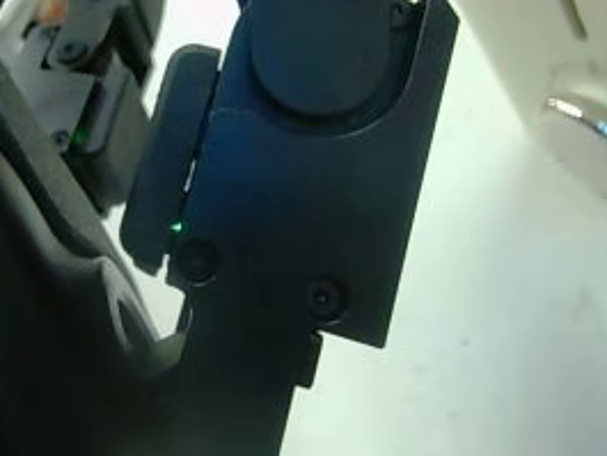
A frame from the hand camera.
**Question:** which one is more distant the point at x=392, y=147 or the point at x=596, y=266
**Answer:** the point at x=596, y=266

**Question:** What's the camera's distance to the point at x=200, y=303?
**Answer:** 7.3 cm

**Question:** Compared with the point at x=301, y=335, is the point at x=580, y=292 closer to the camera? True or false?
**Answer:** false

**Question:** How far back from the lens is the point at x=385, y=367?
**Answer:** 21.9 cm

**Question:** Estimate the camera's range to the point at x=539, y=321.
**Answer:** 20.2 cm

